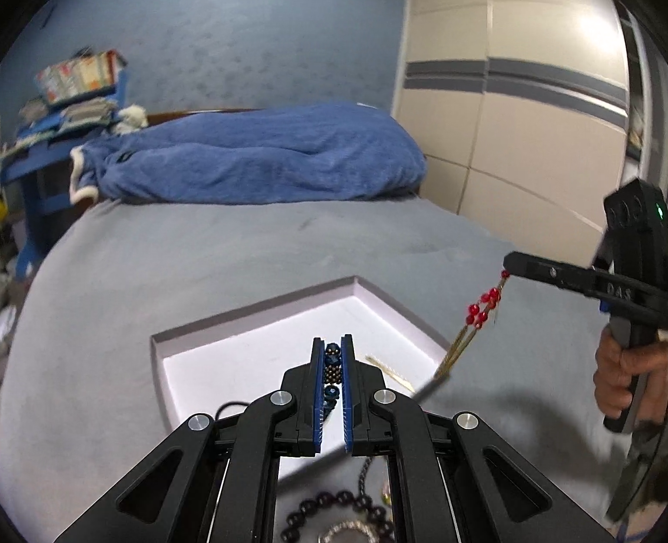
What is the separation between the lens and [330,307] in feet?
1.214

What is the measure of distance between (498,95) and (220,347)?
5.616 feet

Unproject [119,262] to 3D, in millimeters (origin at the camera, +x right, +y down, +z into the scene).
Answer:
(-419, -22, 398)

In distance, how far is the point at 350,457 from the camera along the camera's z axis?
0.190 metres

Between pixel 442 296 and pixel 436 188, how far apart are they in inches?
57.02

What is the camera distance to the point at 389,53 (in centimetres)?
152.5

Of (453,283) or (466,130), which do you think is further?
(466,130)

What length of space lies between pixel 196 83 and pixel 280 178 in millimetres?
1050

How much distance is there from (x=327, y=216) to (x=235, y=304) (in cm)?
44.7

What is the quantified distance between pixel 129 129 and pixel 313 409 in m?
1.634

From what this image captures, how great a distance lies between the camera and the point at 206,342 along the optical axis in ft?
0.911

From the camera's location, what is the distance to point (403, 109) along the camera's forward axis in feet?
5.812

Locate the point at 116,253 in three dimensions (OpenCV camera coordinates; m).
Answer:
(-0.454, -0.043, 0.422)

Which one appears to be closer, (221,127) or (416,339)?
(416,339)

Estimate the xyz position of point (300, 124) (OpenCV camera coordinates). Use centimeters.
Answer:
(-14.5, -63.5, 102.2)

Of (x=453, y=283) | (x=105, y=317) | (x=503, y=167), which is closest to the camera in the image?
(x=105, y=317)

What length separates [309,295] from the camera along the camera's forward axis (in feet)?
1.152

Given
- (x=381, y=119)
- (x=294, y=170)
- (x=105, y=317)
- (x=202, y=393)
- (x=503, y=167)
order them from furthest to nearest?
(x=503, y=167) → (x=381, y=119) → (x=294, y=170) → (x=105, y=317) → (x=202, y=393)

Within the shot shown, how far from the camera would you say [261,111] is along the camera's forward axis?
1053mm

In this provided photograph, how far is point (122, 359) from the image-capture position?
22.8cm

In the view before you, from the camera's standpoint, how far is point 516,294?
0.480 meters

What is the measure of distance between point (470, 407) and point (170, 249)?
1.872 ft
